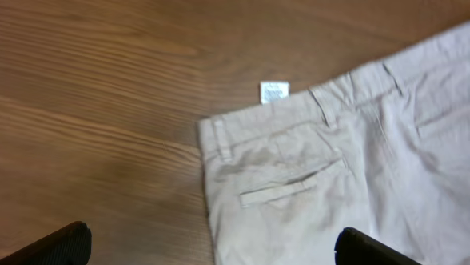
would the gripper's fingertips end up beyond the small white tag @ (x=273, y=89) after going 700mm forward?
yes
Straight-line from the fingertips, is the shorts @ (x=336, y=158) further than 400mm away?
no
Does the small white tag @ (x=273, y=89) have to shift right to be in line with the gripper, which stays put?
no
When the small white tag @ (x=273, y=89) is moved to the shorts @ (x=336, y=158), is the motion up or down in the image?
down
